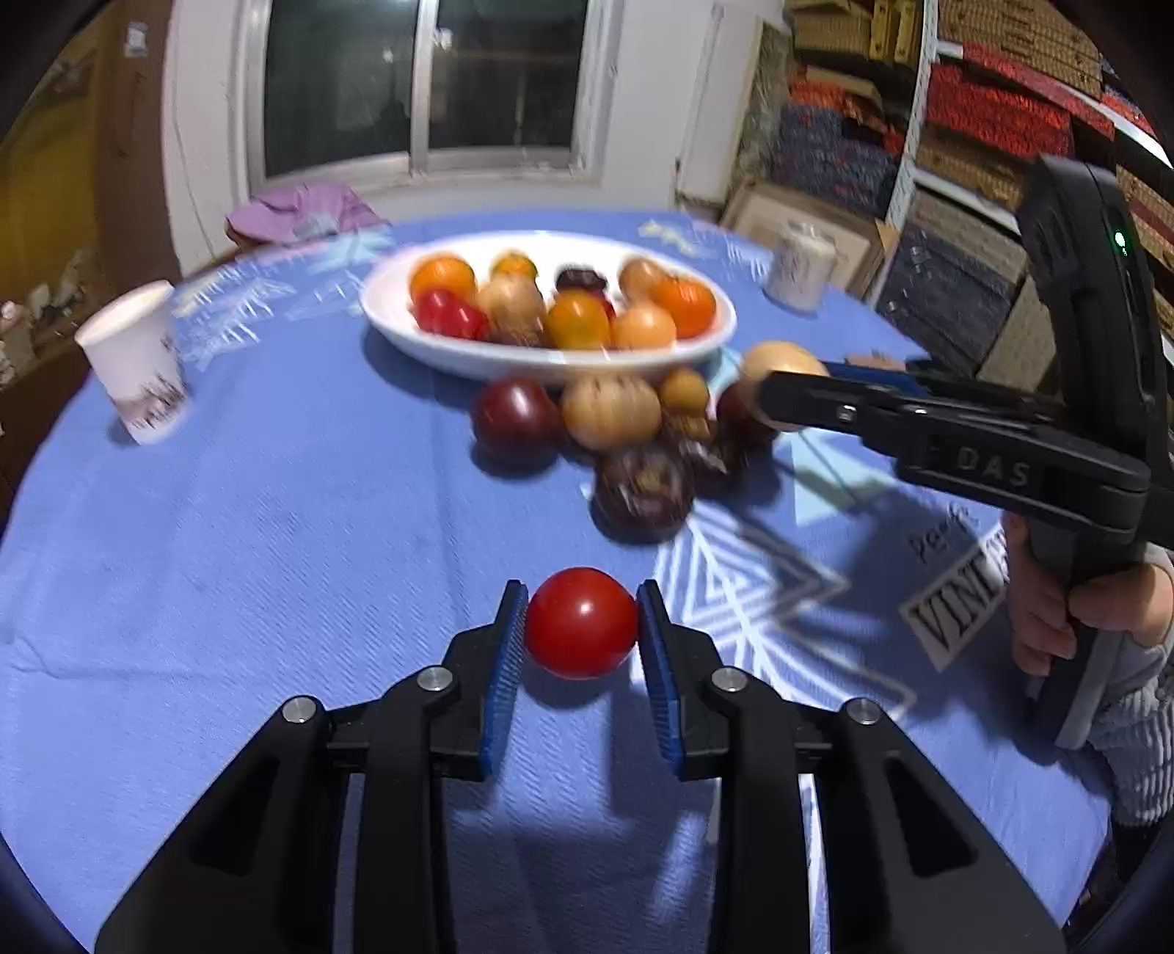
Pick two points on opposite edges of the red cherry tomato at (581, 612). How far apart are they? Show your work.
Real span ≈ 2.9 cm
Edge pixels: (581, 567), (581, 679)
Span in pixels = 679 - 567 = 112 px
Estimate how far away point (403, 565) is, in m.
0.156
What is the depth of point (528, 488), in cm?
19.1
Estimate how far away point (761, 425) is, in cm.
20.5
